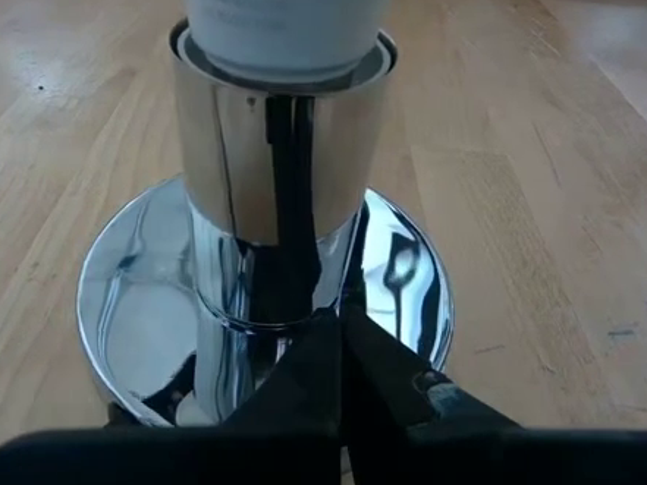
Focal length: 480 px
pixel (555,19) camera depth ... 33.9 cm
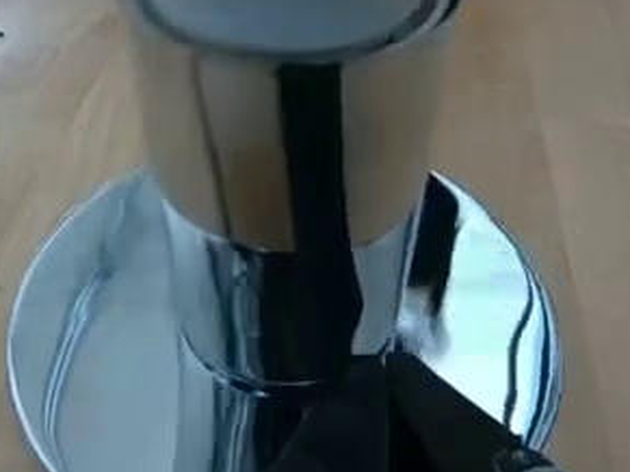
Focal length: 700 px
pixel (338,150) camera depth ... 8.4 cm
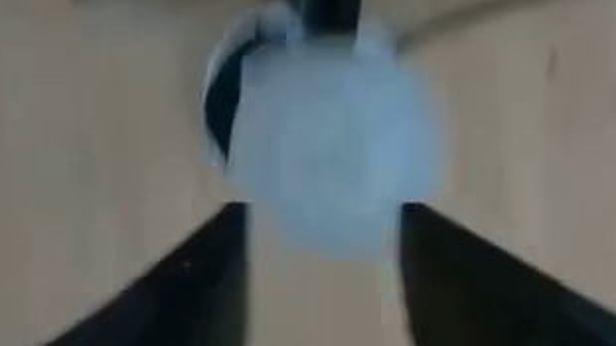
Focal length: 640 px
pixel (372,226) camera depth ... 18.2 cm
